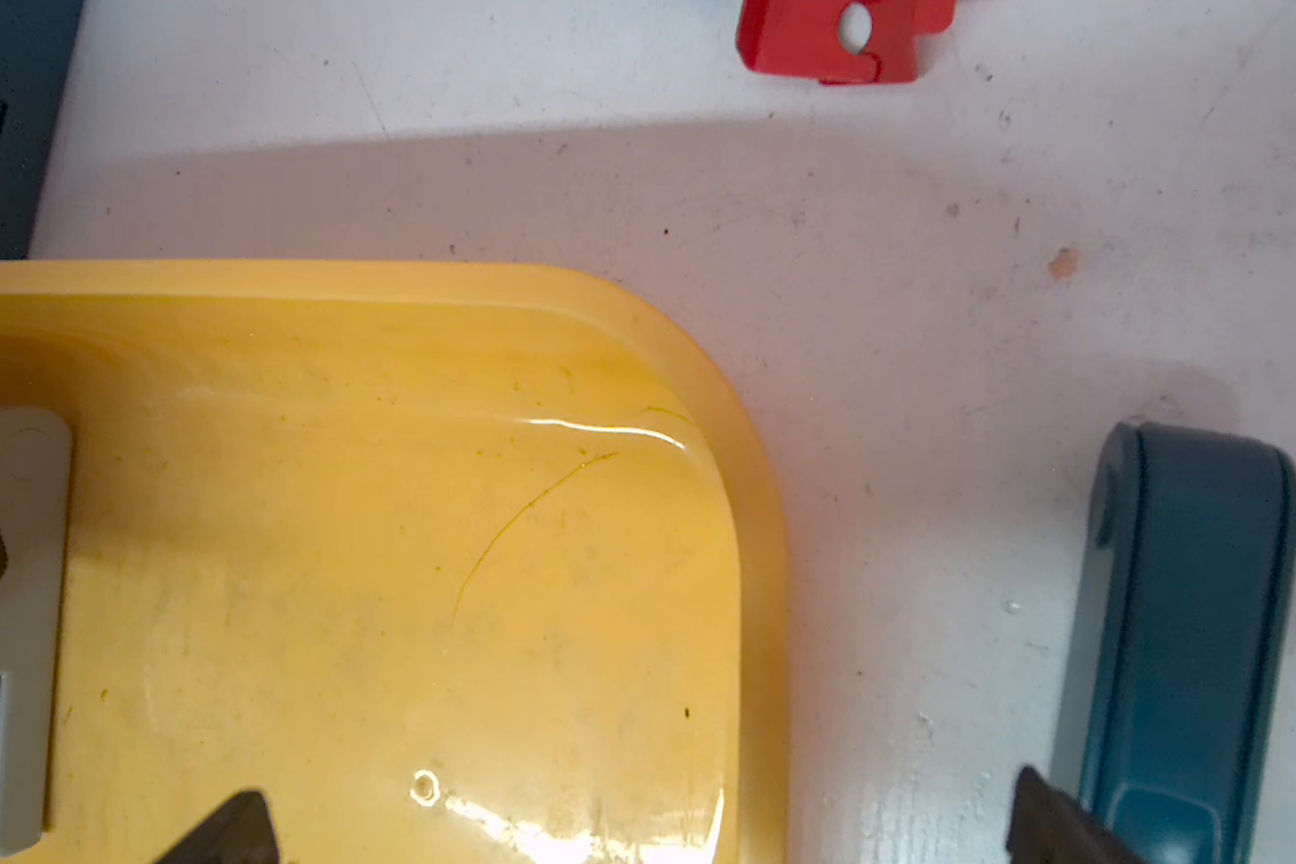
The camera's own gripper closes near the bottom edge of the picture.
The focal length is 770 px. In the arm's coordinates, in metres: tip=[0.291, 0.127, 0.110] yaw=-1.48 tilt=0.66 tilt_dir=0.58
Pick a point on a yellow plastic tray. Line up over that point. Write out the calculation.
Yellow plastic tray: pixel (426, 585)
Spot straight below the gripper: (804, 666)
Error right in the image ≈ -0.109 m
Error up in the image ≈ 0.013 m
Image right, in the arm's axes = (cos(yaw), sin(yaw)) = (cos(-1.48), sin(-1.48)) = (0.091, -0.996)
Image up, in the arm's axes = (-sin(yaw), cos(yaw)) = (0.996, 0.091)
Move = error right × image right + error up × image up = -0.109 × (0.091, -0.996) + 0.013 × (0.996, 0.091) = (0.003, 0.110) m
Goal = tip + move = (0.291, 0.127) + (0.003, 0.110) = (0.294, 0.237) m
Distance to move = √(0.003² + 0.110²) = 0.110 m
Lined up before the move (within 0.02 m)? 0.110 ≥ 0.02, so no
